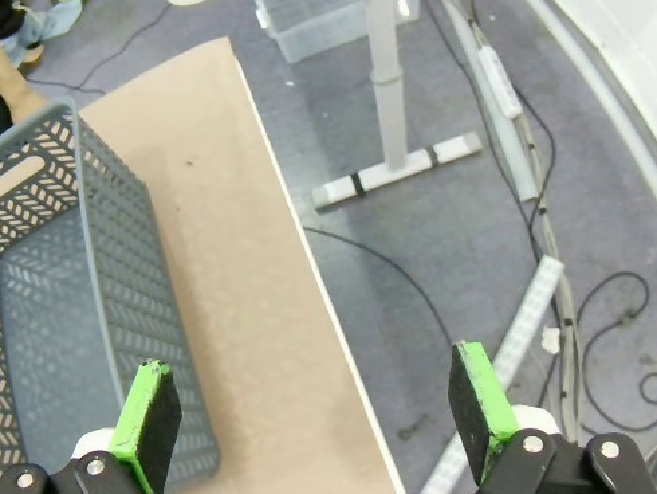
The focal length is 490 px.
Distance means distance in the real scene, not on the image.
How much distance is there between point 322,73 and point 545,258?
2.978 feet

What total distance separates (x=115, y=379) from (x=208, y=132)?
0.862 feet

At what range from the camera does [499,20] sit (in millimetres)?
1485

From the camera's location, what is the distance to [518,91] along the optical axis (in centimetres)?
139.0

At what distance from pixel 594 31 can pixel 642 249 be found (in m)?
0.687

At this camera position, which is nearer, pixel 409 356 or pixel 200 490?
pixel 200 490

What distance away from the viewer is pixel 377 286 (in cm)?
128.9

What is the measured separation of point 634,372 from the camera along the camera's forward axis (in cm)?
107.2

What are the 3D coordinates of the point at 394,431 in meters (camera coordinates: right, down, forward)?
(0.168, 0.463, 1.165)

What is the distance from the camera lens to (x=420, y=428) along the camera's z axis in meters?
1.154

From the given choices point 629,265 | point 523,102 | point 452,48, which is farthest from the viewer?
point 452,48

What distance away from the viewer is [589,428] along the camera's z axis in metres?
1.056

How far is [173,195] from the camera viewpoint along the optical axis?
42.1 cm

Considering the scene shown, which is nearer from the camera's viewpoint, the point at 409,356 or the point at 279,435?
the point at 279,435

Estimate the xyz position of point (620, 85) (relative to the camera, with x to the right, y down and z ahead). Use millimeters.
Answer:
(898, -500, 1261)

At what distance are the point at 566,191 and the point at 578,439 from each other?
26.62 inches

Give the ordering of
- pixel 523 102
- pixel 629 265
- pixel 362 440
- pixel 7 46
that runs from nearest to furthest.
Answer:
pixel 362 440, pixel 629 265, pixel 523 102, pixel 7 46

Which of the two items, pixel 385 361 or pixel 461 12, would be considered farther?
pixel 461 12

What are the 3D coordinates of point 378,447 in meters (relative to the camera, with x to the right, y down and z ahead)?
(0.036, 0.141, 0.323)

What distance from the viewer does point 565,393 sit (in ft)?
3.615

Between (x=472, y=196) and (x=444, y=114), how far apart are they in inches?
11.09

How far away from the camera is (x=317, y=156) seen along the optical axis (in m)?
1.445

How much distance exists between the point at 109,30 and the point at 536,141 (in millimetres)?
1760
